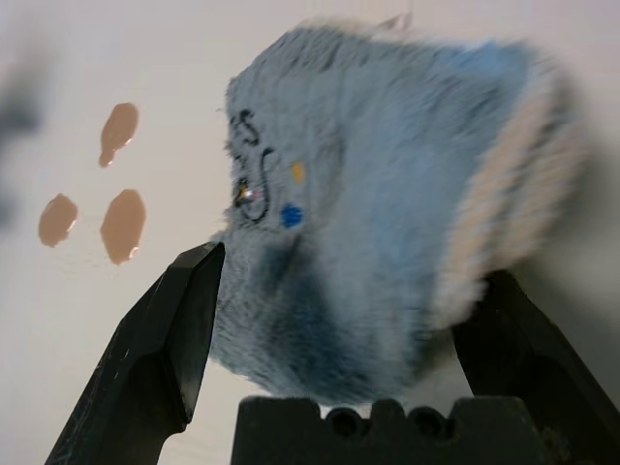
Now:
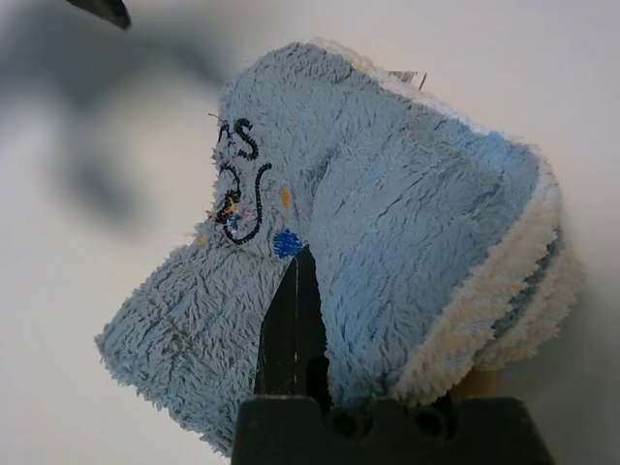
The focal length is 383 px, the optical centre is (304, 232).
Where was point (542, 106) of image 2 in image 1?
[181, 58]
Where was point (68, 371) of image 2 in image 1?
[13, 316]
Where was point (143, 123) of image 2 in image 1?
[24, 169]
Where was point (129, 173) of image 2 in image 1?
[22, 201]
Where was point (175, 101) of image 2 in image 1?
[35, 149]
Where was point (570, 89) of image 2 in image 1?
[191, 42]
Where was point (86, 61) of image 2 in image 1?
out of view
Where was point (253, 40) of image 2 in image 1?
[63, 93]
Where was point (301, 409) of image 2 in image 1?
on the gripper
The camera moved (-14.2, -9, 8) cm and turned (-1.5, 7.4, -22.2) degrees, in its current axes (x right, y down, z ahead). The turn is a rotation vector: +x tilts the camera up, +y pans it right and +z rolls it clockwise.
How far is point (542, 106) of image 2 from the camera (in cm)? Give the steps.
Match in image 1: (181, 58)
Lens distortion: small
With the camera's turn undone = (181, 58) rotated by (1.5, -7.4, 22.2) degrees = (206, -7)
Parallax in x = 206 − 542 = -336 px
Pixels from centre = 206 − 304 = -98 px
Depth = (focal length × move right − pixels from centre × move ahead) / parallax = (383 × (-14.2) − (-98) × 8) / (-336) = (-5438.6 − (-784)) / (-336) = -4654.6 / (-336) = 13.9 cm
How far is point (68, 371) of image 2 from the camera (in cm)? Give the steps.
Match in image 1: (13, 316)
Lens distortion: small
With the camera's turn undone = (13, 316) rotated by (1.5, -7.4, 22.2) degrees = (-83, 175)
Parallax in y = 175 − 371 = -196 px
Pixels from centre = 175 − 232 = -57 px
Depth = (focal length × move down − pixels from centre × move ahead) / parallax = (383 × (-9) − (-57) × 8) / (-196) = (-3447 − (-456)) / (-196) = -2991 / (-196) = 15.3 cm
